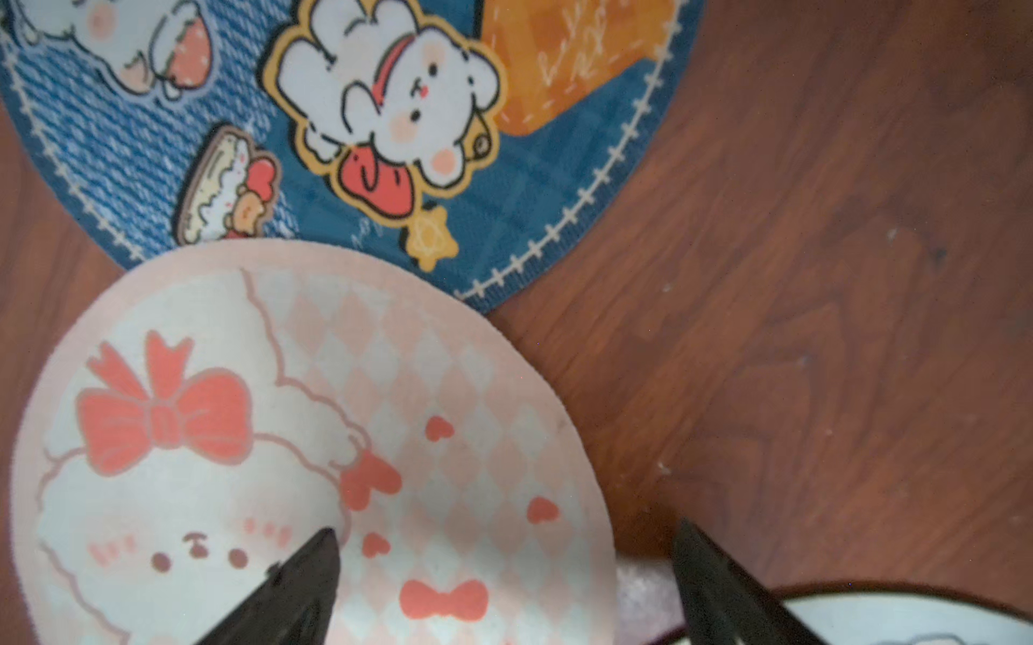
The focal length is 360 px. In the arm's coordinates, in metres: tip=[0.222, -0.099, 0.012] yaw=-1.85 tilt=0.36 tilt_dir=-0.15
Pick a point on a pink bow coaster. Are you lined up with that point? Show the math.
Pink bow coaster: at (243, 444)
Spot straight below the gripper: (510, 523)
Error right in the image ≈ -0.074 m
Error up in the image ≈ 0.020 m
Image right, in the arm's axes = (cos(yaw), sin(yaw)) = (cos(-1.85), sin(-1.85)) = (-0.276, -0.961)
Image up, in the arm's axes = (-sin(yaw), cos(yaw)) = (0.961, -0.276)
Move = error right × image right + error up × image up = -0.074 × (-0.276, -0.961) + 0.020 × (0.961, -0.276) = (0.040, 0.066) m
Target = tip + move = (0.222, -0.099) + (0.040, 0.066) = (0.262, -0.033) m
Length of the move = √(0.040² + 0.066²) = 0.077 m
Lined up (within 0.02 m)? 0.077 ≥ 0.02, so no
